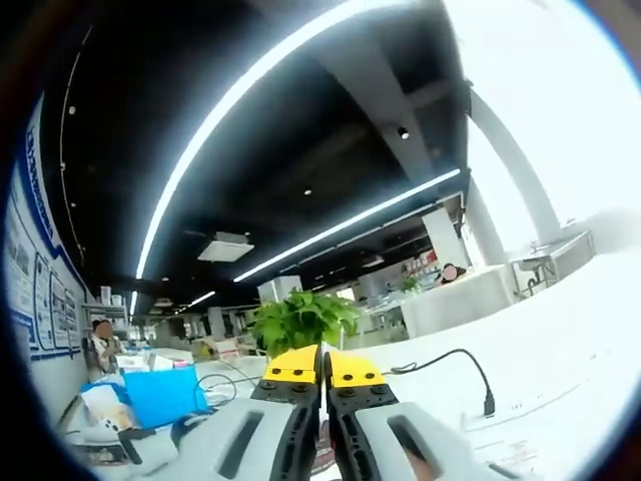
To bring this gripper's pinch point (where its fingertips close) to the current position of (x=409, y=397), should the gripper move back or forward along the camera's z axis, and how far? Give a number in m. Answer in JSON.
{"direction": "forward", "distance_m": 0.202}

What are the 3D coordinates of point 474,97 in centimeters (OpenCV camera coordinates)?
(162.3, -172.2, 157.1)

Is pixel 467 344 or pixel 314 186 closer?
pixel 467 344

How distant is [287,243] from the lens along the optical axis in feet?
14.548

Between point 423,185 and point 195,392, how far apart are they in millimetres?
4081

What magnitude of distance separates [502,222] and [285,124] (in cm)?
343.3

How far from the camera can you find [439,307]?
2.740 feet

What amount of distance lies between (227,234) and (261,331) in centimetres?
348.7

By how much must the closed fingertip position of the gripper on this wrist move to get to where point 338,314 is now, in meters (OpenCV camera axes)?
(0.004, 0.151, 0.504)

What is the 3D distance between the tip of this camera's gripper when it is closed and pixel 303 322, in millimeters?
516

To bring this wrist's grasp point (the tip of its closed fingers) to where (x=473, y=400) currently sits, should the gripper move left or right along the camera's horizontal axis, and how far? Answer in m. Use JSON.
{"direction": "right", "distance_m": 0.216}

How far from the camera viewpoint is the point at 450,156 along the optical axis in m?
2.992

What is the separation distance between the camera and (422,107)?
2.032 meters

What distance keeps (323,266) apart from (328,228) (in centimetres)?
138.2

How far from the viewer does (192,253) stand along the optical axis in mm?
3649

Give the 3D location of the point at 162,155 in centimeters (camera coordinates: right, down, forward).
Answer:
(-192.4, -103.2, 164.7)

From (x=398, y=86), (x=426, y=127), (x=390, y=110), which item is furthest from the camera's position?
(x=426, y=127)

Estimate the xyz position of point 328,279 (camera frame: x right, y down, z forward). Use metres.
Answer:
(-0.133, 0.819, 5.415)

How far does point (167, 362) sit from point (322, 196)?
10.489ft

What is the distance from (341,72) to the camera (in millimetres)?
1506

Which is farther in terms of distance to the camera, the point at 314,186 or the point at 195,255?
the point at 195,255

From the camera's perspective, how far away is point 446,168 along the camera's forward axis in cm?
329.8

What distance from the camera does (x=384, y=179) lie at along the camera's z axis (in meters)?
3.295

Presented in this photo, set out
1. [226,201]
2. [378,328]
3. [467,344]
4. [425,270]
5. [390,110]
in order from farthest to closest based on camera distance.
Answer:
[425,270]
[378,328]
[226,201]
[390,110]
[467,344]

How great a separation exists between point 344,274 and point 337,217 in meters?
1.836

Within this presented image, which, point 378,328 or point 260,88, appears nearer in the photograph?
point 260,88

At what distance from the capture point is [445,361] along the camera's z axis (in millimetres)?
436
